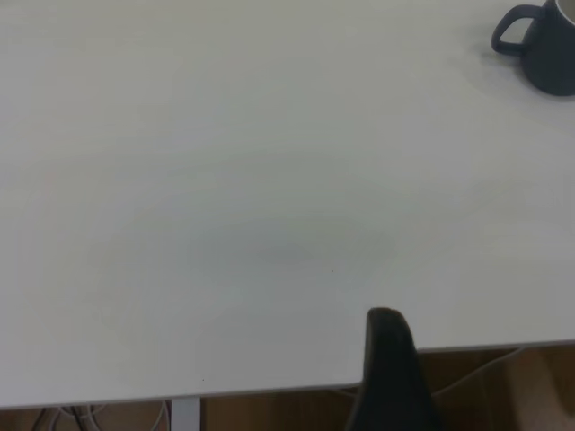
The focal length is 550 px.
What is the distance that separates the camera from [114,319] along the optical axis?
1.544 feet

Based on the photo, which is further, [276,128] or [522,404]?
[522,404]

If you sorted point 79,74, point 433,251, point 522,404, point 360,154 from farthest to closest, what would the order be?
point 522,404, point 79,74, point 360,154, point 433,251

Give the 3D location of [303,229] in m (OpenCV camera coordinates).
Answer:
(0.009, 0.007, 0.503)

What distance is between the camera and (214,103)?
55.9cm

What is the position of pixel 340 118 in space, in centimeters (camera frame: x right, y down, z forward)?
(4.7, -10.4, 55.1)

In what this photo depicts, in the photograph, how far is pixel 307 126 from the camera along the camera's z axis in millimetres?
548

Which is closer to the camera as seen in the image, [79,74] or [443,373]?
[79,74]

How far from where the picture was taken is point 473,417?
1236 millimetres

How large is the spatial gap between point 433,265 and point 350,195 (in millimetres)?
99

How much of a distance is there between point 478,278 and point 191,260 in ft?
0.830

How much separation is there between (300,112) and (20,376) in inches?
13.58

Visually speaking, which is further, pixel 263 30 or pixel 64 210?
pixel 263 30

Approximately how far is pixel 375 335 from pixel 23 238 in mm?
468

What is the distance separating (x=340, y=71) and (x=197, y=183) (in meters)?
0.192

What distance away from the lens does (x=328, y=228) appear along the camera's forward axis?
503mm

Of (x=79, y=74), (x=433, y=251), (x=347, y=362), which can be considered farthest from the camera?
(x=79, y=74)

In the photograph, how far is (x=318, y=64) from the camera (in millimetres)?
578

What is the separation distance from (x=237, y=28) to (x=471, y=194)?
30.3 cm

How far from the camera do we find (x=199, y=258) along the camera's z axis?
492 mm

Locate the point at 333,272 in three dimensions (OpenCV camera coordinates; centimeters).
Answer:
(3.6, 4.5, 48.7)

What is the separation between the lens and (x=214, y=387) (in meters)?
0.448

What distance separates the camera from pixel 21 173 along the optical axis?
20.78 inches
